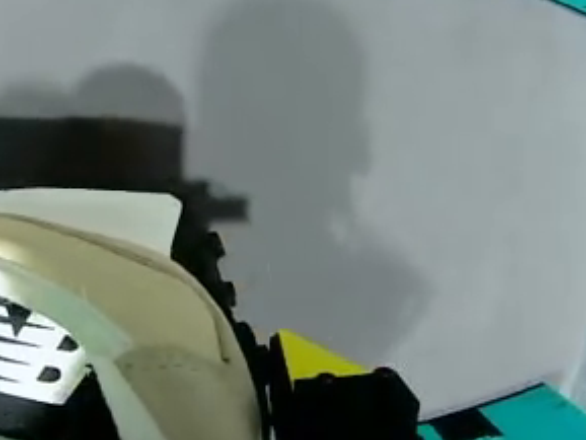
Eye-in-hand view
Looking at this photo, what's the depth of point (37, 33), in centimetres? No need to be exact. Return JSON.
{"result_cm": 21}
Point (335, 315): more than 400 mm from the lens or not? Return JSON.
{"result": false}
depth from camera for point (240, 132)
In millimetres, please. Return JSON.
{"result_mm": 261}
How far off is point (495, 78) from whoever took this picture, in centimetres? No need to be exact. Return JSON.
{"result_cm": 30}
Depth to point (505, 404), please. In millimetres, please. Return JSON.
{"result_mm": 385}
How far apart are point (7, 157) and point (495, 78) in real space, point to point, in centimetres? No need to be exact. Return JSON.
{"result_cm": 36}
